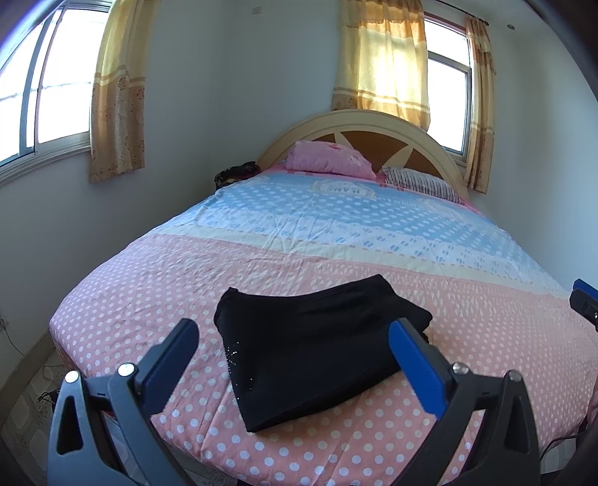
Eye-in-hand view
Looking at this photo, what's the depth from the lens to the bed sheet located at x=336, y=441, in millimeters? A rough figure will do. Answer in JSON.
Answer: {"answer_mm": 177}
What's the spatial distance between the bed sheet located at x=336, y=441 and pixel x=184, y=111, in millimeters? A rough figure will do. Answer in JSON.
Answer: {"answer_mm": 1994}
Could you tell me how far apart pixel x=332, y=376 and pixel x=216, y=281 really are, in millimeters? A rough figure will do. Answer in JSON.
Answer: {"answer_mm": 271}
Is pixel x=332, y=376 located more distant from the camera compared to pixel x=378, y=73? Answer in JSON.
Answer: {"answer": false}
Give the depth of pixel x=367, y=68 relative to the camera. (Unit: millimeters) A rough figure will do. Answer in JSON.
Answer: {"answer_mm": 1336}
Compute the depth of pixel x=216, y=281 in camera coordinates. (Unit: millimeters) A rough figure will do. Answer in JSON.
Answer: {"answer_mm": 401}
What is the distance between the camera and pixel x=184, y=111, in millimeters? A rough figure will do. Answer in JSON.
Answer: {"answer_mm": 1385}
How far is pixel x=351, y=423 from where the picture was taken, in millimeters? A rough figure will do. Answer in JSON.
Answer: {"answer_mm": 195}
